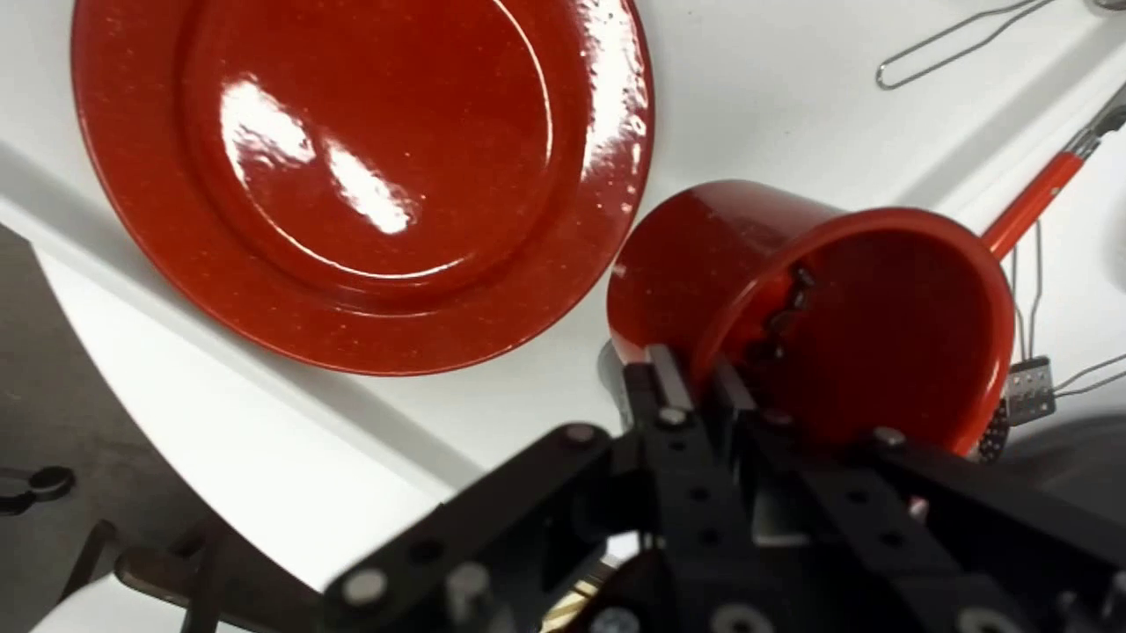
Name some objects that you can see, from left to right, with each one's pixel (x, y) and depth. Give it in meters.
white chair: [212, 579], 0.856 m
red plate: [396, 187], 0.327 m
red handled utensil: [1002, 236], 0.364 m

